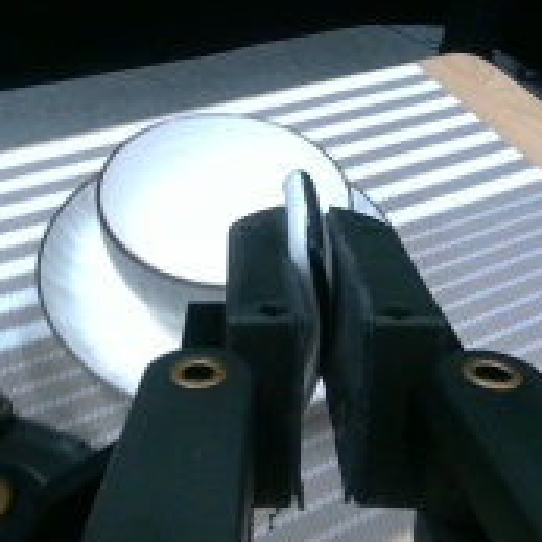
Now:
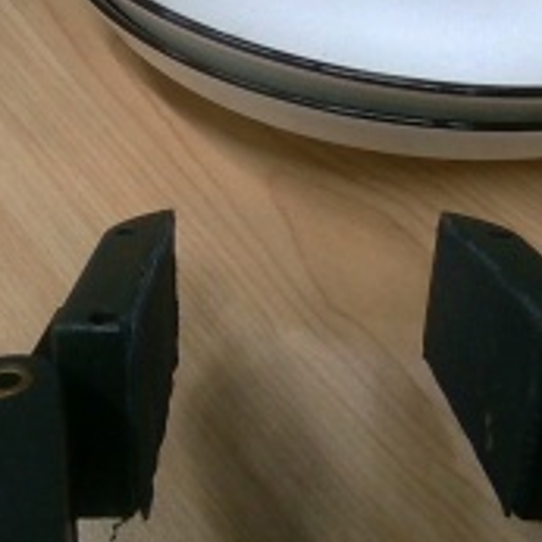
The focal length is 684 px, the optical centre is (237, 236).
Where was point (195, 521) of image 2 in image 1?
out of view
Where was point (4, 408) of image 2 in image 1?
on the gripper
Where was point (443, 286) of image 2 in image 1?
on the gripper
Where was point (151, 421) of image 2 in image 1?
on the gripper
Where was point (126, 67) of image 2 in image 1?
out of view
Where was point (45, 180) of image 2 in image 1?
out of view
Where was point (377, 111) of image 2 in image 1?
out of view
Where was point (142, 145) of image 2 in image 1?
out of view
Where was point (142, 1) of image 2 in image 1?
out of view
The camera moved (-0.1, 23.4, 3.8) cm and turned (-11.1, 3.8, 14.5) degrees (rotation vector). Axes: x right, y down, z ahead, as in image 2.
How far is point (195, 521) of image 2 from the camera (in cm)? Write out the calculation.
In image 1: out of view, so can't triangulate
Estimated depth ≈ 10.4 cm
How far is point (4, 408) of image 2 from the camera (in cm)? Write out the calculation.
In image 1: it moves with the camera, so can't triangulate
Estimated depth ≈ 6.3 cm
